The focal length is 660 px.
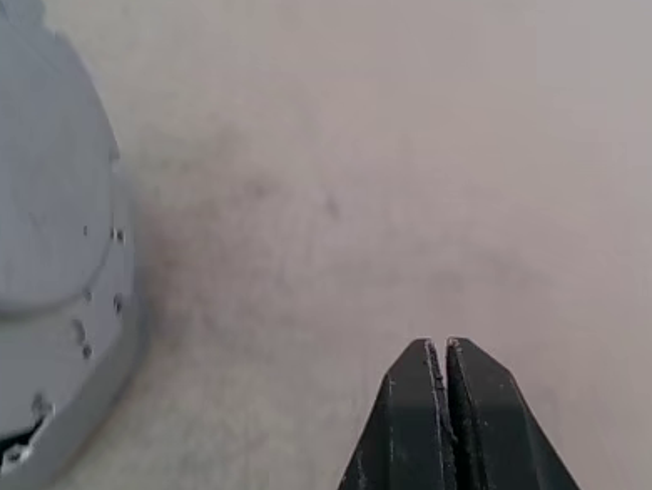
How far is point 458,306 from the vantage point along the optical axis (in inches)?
7.34

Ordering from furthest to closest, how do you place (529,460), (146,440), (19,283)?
(146,440)
(19,283)
(529,460)

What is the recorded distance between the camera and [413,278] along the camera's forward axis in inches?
7.52

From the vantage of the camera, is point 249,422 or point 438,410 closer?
point 438,410

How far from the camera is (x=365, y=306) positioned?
0.609ft

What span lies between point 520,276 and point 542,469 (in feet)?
0.427

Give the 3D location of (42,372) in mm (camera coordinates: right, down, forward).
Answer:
(-53, 24, 126)

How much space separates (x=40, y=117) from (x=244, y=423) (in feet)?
0.281

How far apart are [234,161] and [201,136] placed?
0.047 ft

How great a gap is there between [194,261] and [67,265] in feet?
0.206

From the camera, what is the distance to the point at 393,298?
0.187 m

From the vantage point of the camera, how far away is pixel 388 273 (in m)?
0.192

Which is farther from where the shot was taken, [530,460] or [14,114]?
[14,114]

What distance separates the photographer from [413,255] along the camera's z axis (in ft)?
0.640

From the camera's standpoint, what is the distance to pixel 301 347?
0.586ft

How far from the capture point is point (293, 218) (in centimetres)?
20.0

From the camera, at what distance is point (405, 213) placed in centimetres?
20.3

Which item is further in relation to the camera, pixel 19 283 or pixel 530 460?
pixel 19 283

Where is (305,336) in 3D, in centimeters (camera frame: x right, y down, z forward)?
(-0.5, 2.5, 18.0)

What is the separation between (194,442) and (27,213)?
7.3 centimetres

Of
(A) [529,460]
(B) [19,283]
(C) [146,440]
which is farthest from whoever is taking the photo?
(C) [146,440]

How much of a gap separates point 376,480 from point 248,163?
151 millimetres

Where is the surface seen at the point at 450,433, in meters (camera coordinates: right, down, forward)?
(0.015, 0.022, 0.076)
